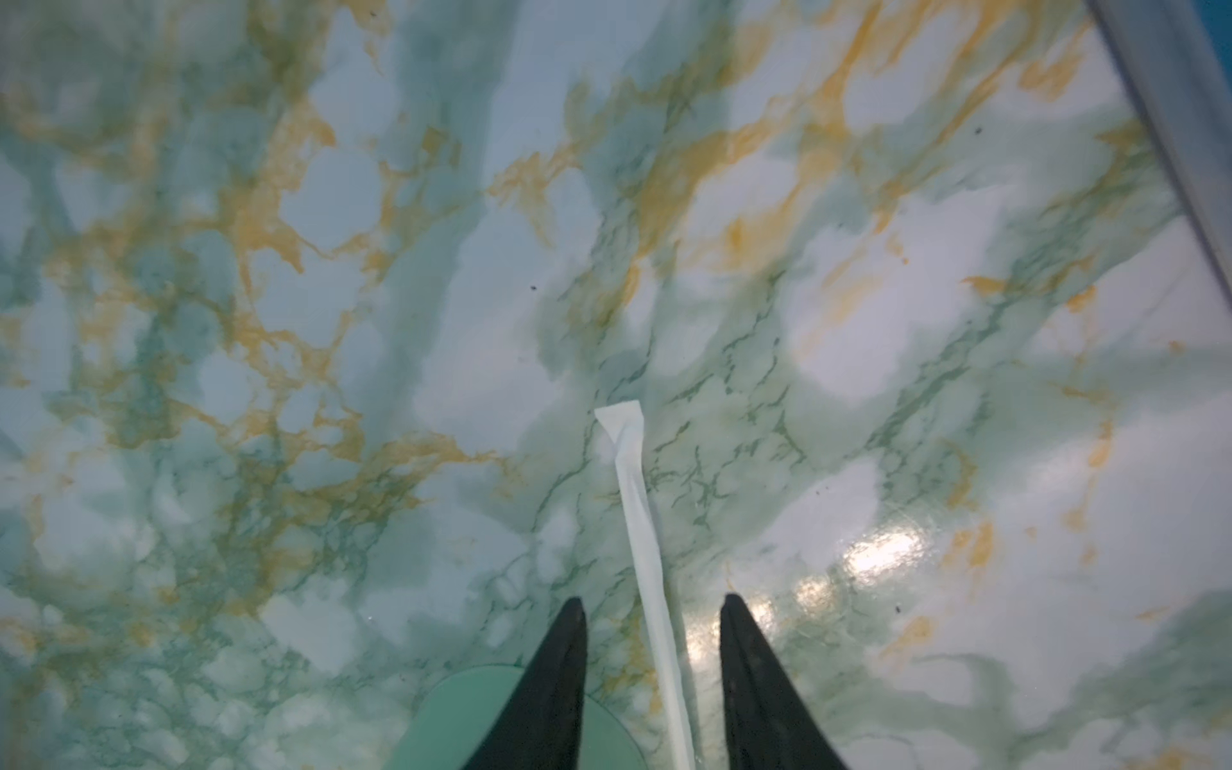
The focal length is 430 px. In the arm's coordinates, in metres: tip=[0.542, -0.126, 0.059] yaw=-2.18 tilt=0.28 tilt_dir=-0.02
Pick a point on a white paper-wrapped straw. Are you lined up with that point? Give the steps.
White paper-wrapped straw: at (643, 520)
Spot straight below the gripper: (662, 518)
Error right in the image ≈ -0.007 m
Error up in the image ≈ -0.001 m
Image right, in the arm's axes = (cos(yaw), sin(yaw)) = (cos(-2.18), sin(-2.18)) = (-0.572, -0.820)
Image up, in the arm's axes = (-sin(yaw), cos(yaw)) = (0.820, -0.572)
Move = error right × image right + error up × image up = -0.007 × (-0.572, -0.820) + (-0.001) × (0.820, -0.572) = (0.003, 0.006) m
Target = tip + move = (0.542, -0.126) + (0.003, 0.006) = (0.545, -0.120) m
Distance to move = √(0.003² + 0.006²) = 0.007 m
Lined up (within 0.02 m)? 0.007 < 0.02, so yes
